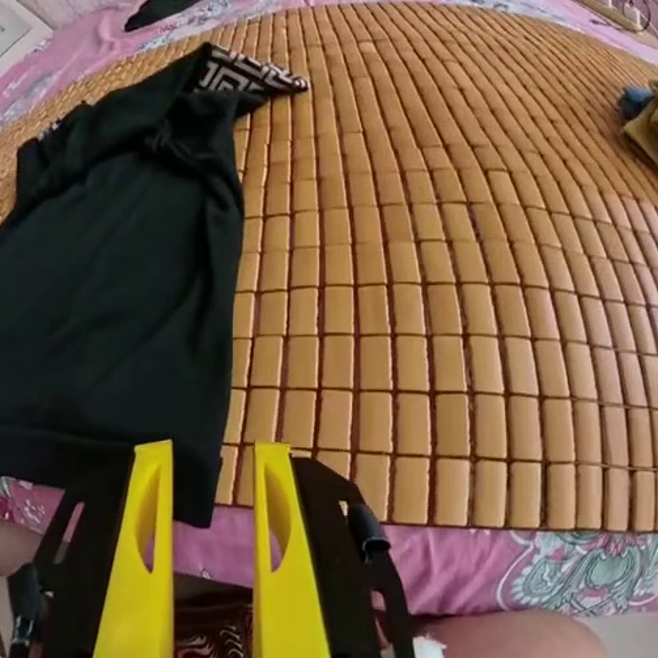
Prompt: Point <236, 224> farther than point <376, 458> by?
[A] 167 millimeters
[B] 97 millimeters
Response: B

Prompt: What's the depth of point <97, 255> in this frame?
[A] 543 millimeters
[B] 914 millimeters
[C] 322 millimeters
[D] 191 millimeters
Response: C

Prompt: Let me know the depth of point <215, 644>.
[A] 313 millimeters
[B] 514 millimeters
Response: A

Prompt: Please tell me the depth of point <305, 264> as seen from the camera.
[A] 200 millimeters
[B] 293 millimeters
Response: B

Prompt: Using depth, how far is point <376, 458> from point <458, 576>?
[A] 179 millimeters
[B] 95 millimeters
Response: B

